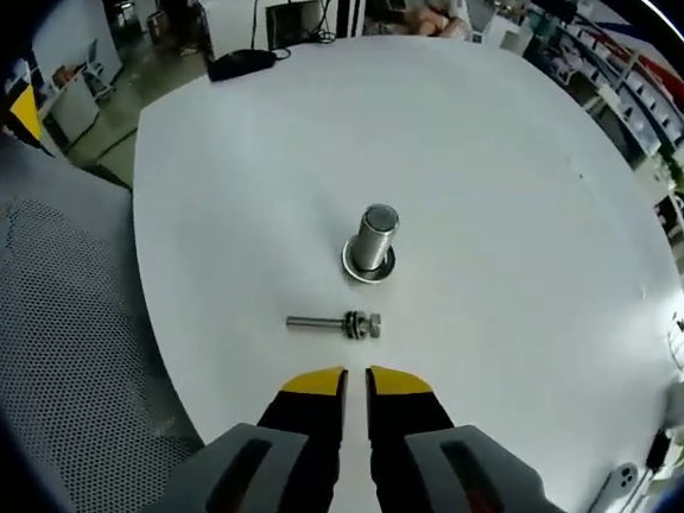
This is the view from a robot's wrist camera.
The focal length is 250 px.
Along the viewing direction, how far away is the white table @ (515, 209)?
Somewhere near 21.8 cm.

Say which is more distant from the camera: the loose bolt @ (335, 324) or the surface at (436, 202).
The surface at (436, 202) is the more distant one.

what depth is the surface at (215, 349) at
The surface at (215, 349) sits about 15.5 cm away.

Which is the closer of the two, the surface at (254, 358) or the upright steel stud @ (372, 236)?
The upright steel stud @ (372, 236) is closest.

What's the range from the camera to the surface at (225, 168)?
Roughly 21.7 cm.

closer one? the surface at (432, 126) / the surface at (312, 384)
Pretty sure it's the surface at (312, 384).

